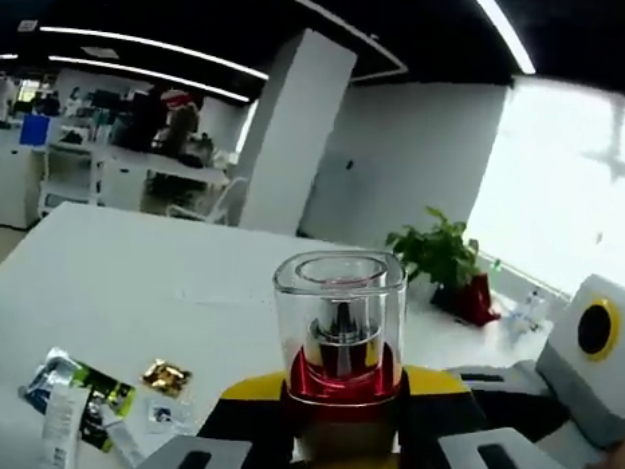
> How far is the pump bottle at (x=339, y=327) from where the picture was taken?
0.08 m
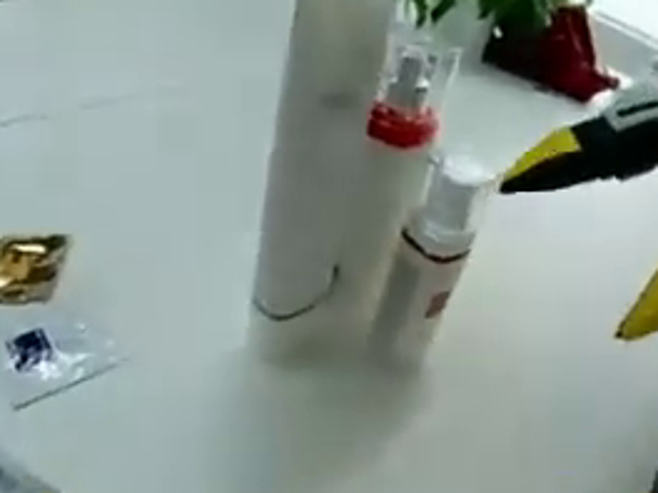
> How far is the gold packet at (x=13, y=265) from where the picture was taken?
0.28 m
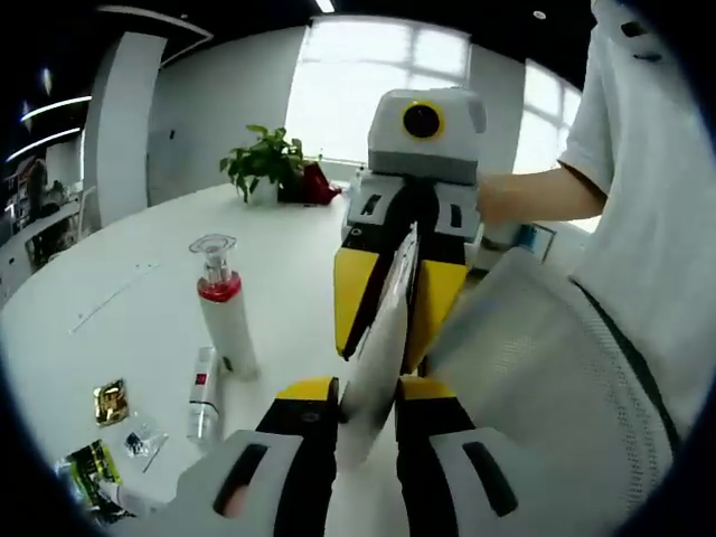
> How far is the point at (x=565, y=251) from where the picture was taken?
2.08 m
